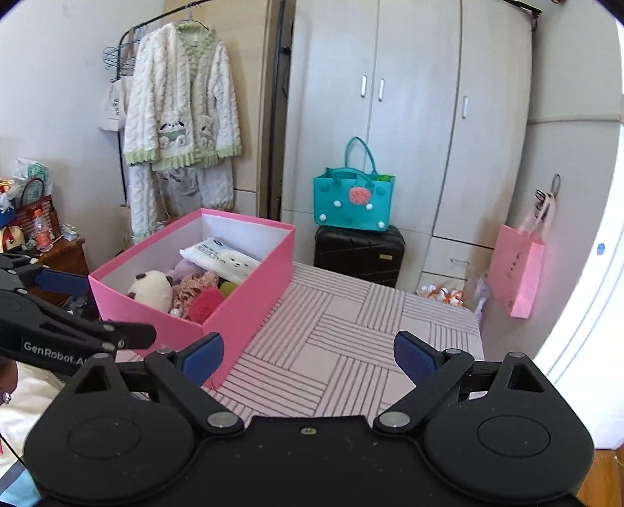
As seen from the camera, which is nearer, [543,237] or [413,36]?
[543,237]

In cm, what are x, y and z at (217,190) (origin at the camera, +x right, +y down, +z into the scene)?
(-43.7, -38.5, 131.6)

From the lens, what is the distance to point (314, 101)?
102.2 cm

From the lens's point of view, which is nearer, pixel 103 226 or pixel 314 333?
pixel 314 333

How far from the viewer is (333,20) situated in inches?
32.73

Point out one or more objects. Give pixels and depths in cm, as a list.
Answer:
- striped tablecloth (351,331): 42.6 cm

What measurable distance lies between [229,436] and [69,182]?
5.142ft

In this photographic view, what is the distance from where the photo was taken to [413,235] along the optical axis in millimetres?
1197

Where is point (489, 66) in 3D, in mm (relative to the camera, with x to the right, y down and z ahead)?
(718, -805, 766)

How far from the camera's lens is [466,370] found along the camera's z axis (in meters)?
0.08

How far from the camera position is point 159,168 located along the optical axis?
944 mm

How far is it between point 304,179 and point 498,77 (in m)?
0.96

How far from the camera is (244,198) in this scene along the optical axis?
1410 mm

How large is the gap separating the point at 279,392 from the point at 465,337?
1.036 feet

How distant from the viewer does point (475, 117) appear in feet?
2.93

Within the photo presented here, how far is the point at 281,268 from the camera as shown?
1.486 ft

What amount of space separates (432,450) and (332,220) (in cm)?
105.1

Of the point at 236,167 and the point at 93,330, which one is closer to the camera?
the point at 93,330
